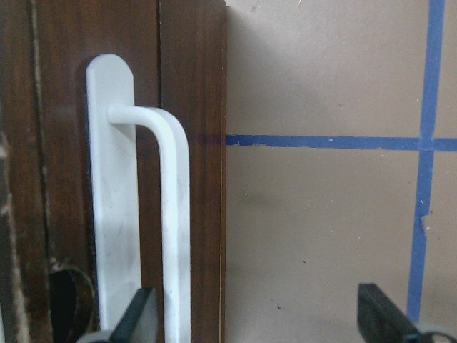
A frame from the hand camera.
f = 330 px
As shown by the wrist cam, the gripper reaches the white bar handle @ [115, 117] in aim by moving up.
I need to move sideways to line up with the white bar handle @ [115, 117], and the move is 5.8cm left.
